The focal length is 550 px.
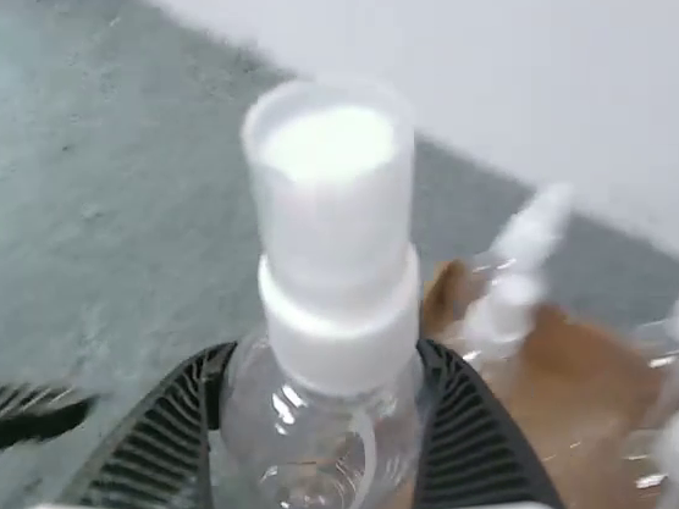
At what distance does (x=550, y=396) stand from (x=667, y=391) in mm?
73

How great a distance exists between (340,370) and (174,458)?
1.20 inches

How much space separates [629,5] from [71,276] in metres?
0.407

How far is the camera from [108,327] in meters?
0.332

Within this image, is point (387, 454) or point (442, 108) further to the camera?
point (442, 108)

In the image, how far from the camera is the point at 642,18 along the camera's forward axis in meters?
0.367

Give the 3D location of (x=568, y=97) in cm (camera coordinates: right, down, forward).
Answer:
(17.5, -12.1, 41.8)

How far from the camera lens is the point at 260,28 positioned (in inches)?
21.24

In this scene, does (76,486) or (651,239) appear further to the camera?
(651,239)

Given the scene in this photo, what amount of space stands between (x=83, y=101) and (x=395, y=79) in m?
0.261

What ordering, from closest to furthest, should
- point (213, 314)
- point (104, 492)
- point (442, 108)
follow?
1. point (104, 492)
2. point (213, 314)
3. point (442, 108)

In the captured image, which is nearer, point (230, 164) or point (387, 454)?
point (387, 454)

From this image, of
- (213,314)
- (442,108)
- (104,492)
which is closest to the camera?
(104,492)

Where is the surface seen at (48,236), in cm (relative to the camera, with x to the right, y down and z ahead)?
(-19.1, -1.2, 36.6)

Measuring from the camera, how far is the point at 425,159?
47.9 cm

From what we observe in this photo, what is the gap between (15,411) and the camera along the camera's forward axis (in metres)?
0.162

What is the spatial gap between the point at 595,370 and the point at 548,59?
0.229 meters

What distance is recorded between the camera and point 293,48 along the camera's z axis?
0.528 metres

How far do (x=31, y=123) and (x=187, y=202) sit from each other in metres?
0.145

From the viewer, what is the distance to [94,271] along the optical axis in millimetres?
355

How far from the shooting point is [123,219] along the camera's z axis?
0.383 meters

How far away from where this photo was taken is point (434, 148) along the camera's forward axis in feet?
1.605

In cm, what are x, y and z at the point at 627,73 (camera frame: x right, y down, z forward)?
(20.6, -12.9, 39.0)
